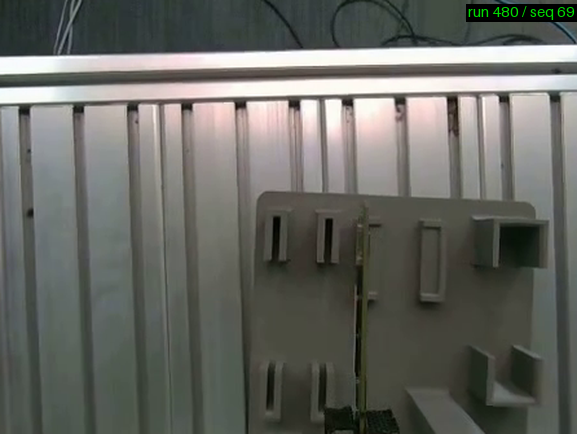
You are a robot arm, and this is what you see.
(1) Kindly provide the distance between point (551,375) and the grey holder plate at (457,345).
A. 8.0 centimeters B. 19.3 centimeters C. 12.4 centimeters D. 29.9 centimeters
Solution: A
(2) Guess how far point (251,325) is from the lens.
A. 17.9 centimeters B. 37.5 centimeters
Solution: B
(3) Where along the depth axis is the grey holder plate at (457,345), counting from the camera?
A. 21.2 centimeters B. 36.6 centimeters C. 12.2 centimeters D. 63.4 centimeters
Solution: B
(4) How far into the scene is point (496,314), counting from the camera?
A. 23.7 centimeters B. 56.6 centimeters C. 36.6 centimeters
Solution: C
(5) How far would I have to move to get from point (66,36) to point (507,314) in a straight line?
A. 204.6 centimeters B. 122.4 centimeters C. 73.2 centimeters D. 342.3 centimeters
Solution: B
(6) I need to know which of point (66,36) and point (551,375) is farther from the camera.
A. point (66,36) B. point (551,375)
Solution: A
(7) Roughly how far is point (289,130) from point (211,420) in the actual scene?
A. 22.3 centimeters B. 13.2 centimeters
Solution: A
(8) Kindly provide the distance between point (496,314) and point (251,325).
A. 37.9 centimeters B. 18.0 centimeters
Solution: B
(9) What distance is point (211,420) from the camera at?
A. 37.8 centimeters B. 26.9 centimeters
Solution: A
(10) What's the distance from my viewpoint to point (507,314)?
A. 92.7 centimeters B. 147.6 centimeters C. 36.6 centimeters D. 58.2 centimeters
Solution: C
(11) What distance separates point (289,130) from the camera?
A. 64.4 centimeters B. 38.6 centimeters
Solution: B
